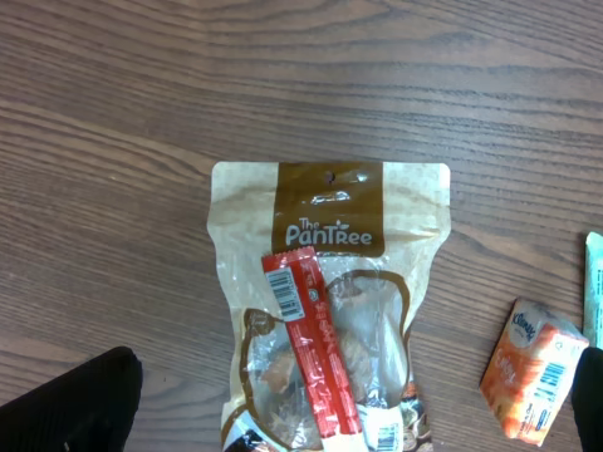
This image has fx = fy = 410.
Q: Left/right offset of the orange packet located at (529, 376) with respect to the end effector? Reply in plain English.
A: Lining my fingers up with the orange packet located at (529, 376) takes a sideways move of 10.8 cm right.
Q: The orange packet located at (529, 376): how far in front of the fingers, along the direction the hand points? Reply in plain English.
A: The axial distance from the jaws to the orange packet located at (529, 376) is 10.8 cm.
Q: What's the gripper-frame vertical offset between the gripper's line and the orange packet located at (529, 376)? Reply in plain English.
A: In the wrist view, the vertical jog that puts the tool tip in line with the orange packet located at (529, 376) is 11.5 cm down.
